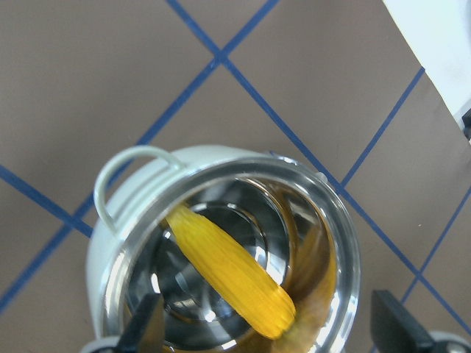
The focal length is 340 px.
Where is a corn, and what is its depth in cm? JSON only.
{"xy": [224, 264], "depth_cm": 31.9}
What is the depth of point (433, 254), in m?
0.576
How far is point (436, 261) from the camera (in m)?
0.581
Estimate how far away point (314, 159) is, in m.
0.453
